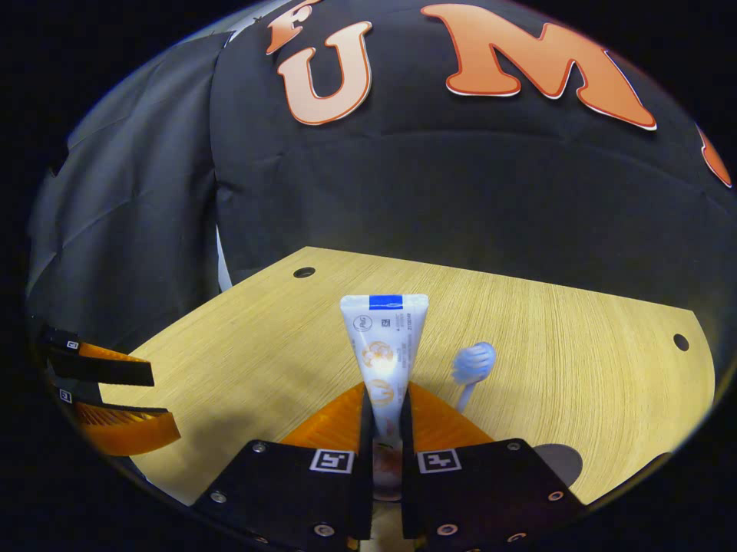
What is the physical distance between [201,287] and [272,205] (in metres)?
0.413

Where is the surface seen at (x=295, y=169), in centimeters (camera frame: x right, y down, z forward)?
(-19.9, -32.3, 58.3)

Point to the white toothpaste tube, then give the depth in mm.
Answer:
(385, 349), 110 mm

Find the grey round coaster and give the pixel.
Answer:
(561,460)

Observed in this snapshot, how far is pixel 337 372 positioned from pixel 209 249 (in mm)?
741

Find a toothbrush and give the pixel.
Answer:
(473,364)

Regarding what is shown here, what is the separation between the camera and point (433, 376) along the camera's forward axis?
0.242m

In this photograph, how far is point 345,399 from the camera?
11.6 cm

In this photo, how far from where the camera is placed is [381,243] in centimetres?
55.9

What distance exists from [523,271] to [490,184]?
19.3cm

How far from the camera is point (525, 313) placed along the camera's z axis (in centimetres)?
31.2

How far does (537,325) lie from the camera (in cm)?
28.4

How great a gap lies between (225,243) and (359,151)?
597mm

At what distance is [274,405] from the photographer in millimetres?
211

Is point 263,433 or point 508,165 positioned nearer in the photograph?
point 263,433

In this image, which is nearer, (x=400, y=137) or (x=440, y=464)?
(x=440, y=464)

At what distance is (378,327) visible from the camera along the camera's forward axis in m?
0.110

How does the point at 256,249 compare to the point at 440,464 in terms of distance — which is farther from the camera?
the point at 256,249

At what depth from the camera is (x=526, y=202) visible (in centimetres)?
33.3

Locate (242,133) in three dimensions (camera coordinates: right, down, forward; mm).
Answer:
(-407, -516, 577)
